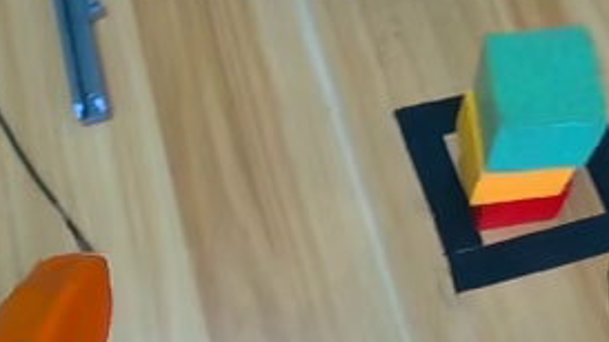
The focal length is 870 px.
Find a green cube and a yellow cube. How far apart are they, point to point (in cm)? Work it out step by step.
Green cube: at (541, 101), depth ≈ 31.7 cm
Yellow cube: at (487, 185), depth ≈ 36.6 cm
Gap in the image plane ≈ 3.0 cm
Depth gap = 36.6 − 31.7 = 4.9 cm
Straight-line distance = √(gap in the image plane² + depth gap²) = √(3.0² + 4.9²) = 5.7 cm
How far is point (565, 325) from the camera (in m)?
0.410
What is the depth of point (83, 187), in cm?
44.2
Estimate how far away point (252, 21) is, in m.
0.471
